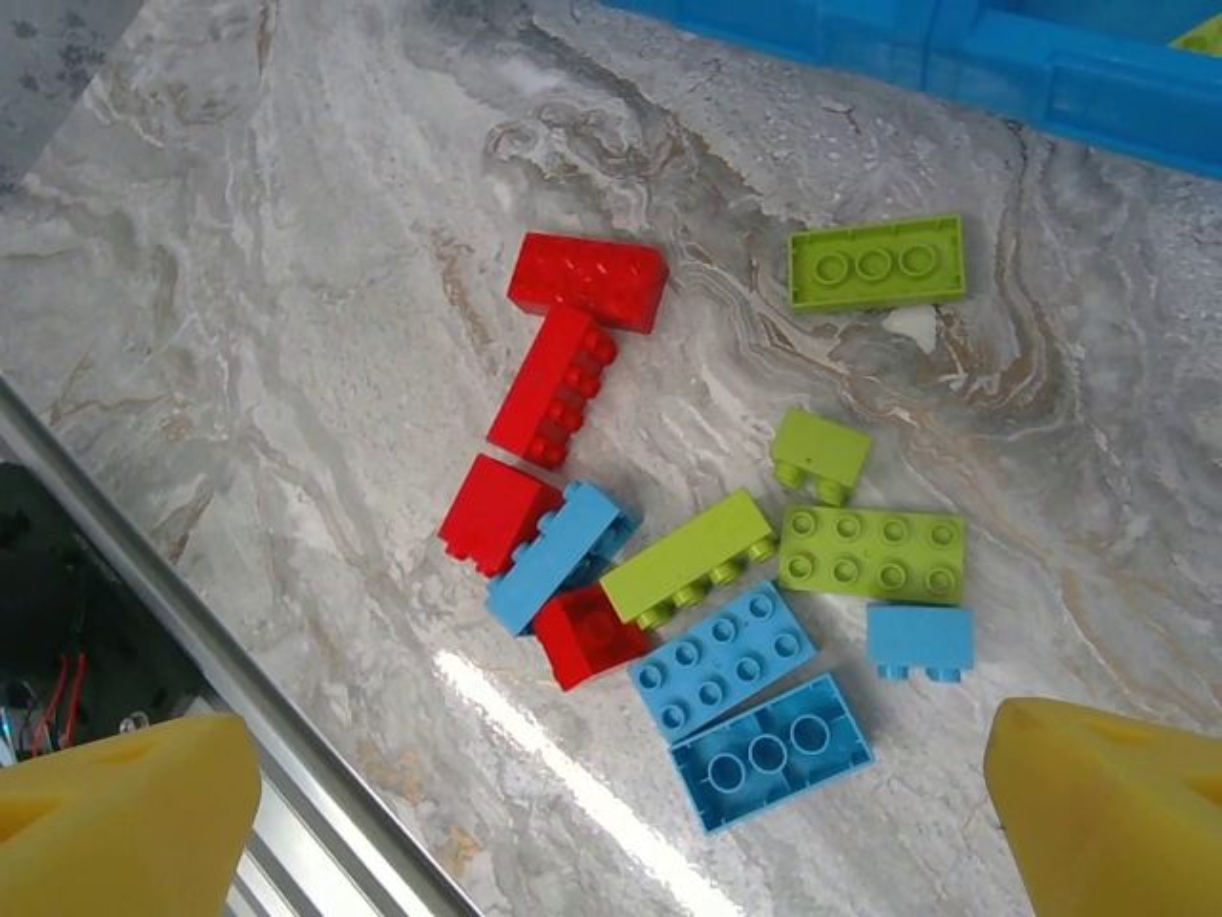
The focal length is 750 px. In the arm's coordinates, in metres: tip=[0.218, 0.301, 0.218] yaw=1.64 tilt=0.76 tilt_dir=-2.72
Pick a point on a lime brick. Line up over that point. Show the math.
Lime brick: pixel (898, 262)
Spot straight below the gripper: (785, 685)
Error right in the image ≈ 0.056 m
Error up in the image ≈ 0.155 m
Image right, in the arm's axes = (cos(yaw), sin(yaw)) = (cos(1.64), sin(1.64)) = (-0.069, 0.998)
Image up, in the arm's axes = (-sin(yaw), cos(yaw)) = (-0.998, -0.069)
Move = error right * image right + error up * image up = 0.056 * (-0.069, 0.998) + 0.155 * (-0.998, -0.069) = (-0.159, 0.045) m
Goal = tip + move = (0.218, 0.301) + (-0.159, 0.045) = (0.059, 0.346) m
Length of the move = sqrt((-0.159)^2 + 0.045^2) = 0.165 m
Already lined up (within 0.02 m)? 0.165 >= 0.02, so no
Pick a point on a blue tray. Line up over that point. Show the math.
Blue tray: pixel (1089, 71)
Spot straight below the gripper: (785, 685)
Error right in the image ≈ 0.116 m
Error up in the image ≈ 0.188 m
Image right, in the arm's axes = (cos(yaw), sin(yaw)) = (cos(1.64), sin(1.64)) = (-0.069, 0.998)
Image up, in the arm's axes = (-sin(yaw), cos(yaw)) = (-0.998, -0.069)
Move = error right * image right + error up * image up = 0.116 * (-0.069, 0.998) + 0.188 * (-0.998, -0.069) = (-0.196, 0.103) m
Goal = tip + move = (0.218, 0.301) + (-0.196, 0.103) = (0.022, 0.404) m
Length of the move = sqrt((-0.196)^2 + 0.103^2) = 0.221 m
Already lined up (within 0.02 m)? 0.221 >= 0.02, so no
